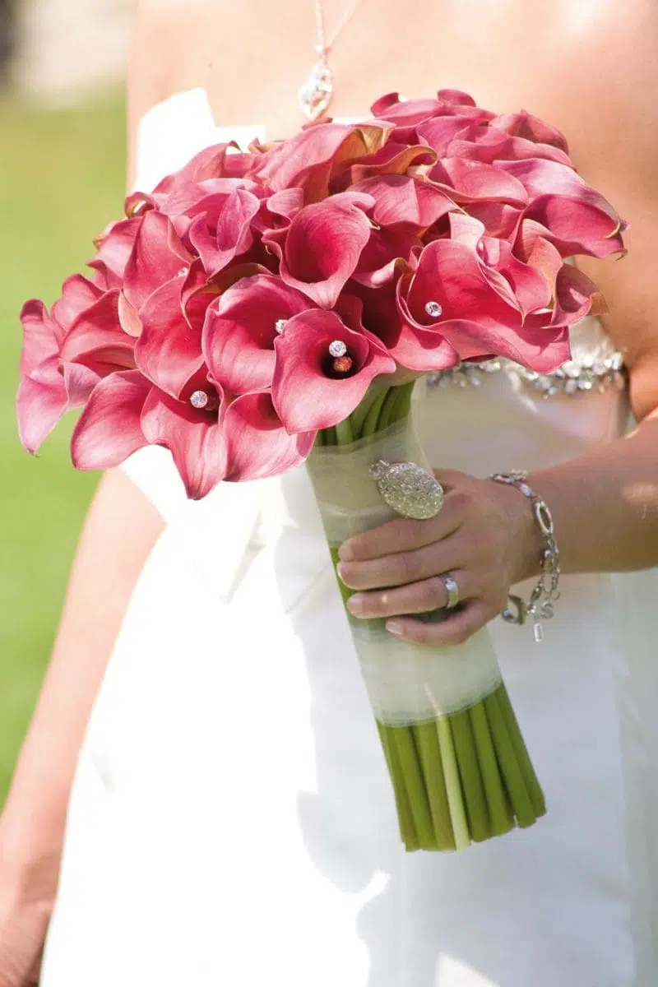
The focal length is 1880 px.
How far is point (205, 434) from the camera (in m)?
0.68
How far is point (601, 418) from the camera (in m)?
0.88
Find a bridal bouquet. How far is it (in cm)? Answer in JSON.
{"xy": [320, 350], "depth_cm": 67.5}
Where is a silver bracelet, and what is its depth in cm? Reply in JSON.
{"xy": [549, 563], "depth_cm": 80.6}
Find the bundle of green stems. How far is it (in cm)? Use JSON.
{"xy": [447, 748], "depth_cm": 77.2}
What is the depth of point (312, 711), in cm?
85.5
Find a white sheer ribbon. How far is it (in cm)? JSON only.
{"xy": [379, 650], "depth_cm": 76.7}
